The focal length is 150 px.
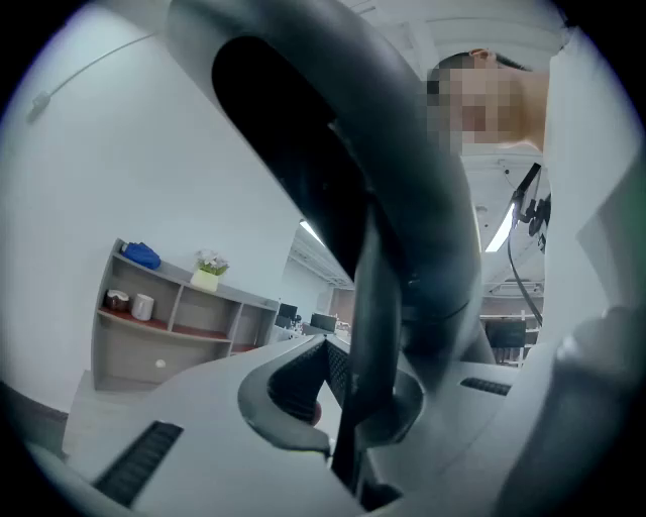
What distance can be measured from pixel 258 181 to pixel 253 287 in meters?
0.737

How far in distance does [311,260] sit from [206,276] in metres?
4.017

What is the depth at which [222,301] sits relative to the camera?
760 mm

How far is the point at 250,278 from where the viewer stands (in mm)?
922

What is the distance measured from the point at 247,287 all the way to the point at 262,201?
59.6 cm

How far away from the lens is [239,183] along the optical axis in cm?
85.2

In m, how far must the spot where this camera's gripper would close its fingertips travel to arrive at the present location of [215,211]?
0.930

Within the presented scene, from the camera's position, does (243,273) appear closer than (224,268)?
No

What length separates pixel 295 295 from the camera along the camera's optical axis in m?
4.588

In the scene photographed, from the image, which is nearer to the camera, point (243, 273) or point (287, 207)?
point (243, 273)

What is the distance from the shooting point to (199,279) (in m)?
0.583

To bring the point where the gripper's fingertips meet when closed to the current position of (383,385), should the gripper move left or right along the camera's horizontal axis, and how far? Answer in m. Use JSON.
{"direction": "right", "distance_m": 0.018}

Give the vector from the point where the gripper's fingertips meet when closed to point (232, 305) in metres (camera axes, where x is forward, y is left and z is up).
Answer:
(0.661, 0.503, -0.196)

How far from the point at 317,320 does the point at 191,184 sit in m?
3.030

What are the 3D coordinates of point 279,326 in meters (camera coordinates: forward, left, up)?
(3.489, 1.022, -1.600)

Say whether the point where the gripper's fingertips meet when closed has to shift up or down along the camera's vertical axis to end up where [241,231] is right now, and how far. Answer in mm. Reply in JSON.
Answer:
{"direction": "up", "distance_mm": 234}

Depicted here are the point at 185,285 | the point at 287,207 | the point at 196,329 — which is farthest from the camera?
the point at 287,207

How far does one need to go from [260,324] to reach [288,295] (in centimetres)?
353.4

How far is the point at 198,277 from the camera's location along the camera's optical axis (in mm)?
583

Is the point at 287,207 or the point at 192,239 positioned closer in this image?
the point at 192,239

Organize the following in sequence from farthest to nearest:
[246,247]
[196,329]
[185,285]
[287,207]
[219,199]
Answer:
[287,207], [246,247], [219,199], [196,329], [185,285]

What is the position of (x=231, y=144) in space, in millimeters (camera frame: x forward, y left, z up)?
(778, 587, 764)

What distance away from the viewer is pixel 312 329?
299.1 cm

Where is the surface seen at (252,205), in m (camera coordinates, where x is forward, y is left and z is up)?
(0.937, 0.454, 0.369)

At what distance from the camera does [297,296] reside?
4653 mm

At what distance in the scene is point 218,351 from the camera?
68.9cm

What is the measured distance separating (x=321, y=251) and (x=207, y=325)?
343.4 centimetres
